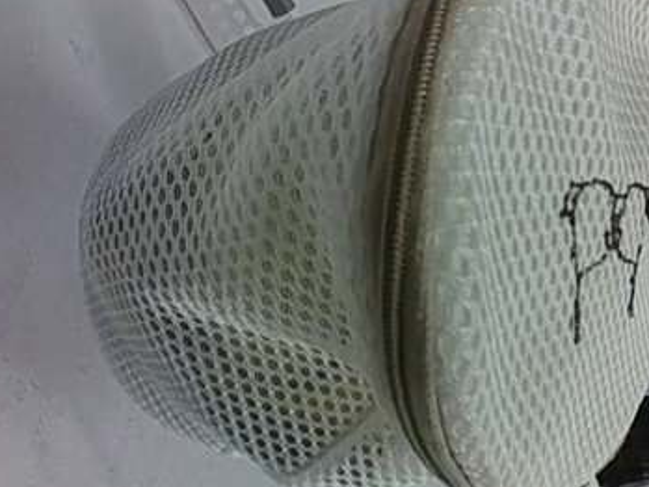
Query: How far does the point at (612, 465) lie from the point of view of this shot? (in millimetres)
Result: About 534 mm
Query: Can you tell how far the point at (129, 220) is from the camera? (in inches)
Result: About 7.1 in
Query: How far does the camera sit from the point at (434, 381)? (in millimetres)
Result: About 111 mm
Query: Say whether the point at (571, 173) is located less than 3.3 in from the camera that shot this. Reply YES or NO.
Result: NO
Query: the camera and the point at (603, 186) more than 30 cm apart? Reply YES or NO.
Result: NO
